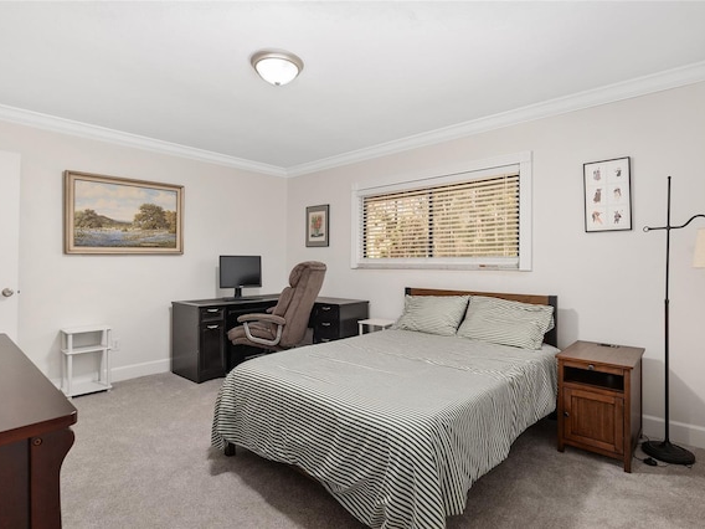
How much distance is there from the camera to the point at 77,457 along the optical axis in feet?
8.65

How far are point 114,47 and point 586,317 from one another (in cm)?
382

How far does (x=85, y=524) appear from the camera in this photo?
1.98 meters

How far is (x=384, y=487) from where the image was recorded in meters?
1.67

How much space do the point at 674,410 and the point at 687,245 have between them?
3.80 feet

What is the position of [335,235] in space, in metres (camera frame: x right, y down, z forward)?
(-0.21, -0.37, 5.21)

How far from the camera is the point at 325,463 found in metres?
1.92

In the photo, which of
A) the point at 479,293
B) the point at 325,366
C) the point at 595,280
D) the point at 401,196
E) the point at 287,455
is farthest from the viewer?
the point at 401,196

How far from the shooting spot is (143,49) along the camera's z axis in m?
2.57

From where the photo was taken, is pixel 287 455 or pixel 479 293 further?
pixel 479 293

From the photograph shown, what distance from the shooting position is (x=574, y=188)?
10.7 ft

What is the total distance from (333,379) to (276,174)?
405 centimetres

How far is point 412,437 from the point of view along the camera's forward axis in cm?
166

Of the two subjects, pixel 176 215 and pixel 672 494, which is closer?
pixel 672 494

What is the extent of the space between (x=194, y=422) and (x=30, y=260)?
7.16 feet

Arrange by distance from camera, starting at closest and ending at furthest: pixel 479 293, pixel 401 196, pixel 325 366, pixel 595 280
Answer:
1. pixel 325 366
2. pixel 595 280
3. pixel 479 293
4. pixel 401 196

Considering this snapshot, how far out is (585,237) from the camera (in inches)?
126

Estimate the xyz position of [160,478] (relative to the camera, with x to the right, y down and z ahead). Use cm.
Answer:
(-111, 124, 239)

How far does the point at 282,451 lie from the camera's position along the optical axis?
2.17m

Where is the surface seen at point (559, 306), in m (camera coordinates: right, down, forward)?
(1.71, 0.34, 3.34)

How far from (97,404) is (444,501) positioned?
329cm

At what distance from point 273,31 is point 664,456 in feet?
11.5

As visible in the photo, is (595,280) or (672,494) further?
(595,280)
